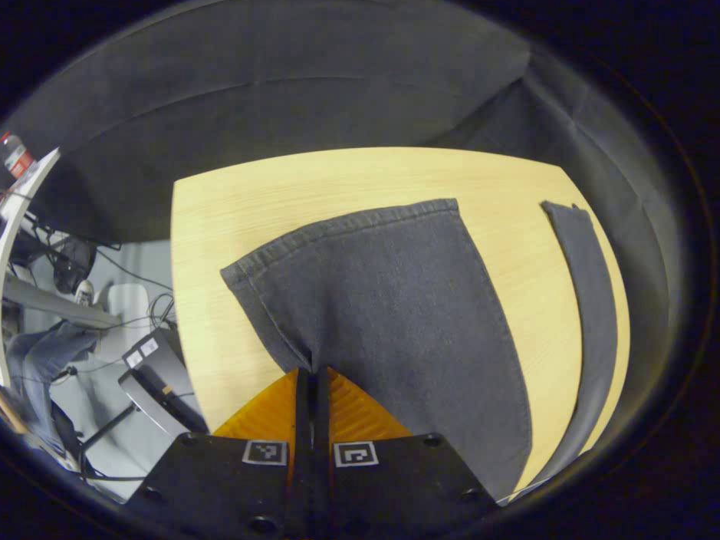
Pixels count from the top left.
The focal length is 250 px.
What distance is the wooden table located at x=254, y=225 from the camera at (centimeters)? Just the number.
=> 19.0
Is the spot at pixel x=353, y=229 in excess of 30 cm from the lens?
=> Nope
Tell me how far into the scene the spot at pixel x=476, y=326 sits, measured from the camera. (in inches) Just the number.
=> 7.9
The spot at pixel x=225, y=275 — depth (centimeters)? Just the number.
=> 16.5
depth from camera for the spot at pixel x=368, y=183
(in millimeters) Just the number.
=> 238
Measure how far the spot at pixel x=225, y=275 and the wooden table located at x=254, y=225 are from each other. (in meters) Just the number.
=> 0.056
